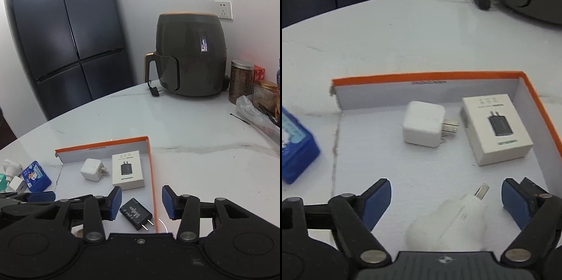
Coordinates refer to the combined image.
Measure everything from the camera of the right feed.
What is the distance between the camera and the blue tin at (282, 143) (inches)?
8.3 inches or so.
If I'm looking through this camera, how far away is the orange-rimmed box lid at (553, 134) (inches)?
It's 9.2 inches away.
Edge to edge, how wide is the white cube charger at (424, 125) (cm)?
I'd estimate 5.8 centimetres.
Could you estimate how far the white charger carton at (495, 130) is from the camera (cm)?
Close to 25.1 centimetres.
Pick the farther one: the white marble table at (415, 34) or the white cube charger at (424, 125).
The white marble table, I'd say.
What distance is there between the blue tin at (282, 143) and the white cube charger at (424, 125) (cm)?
Around 15.1 centimetres, point to point.
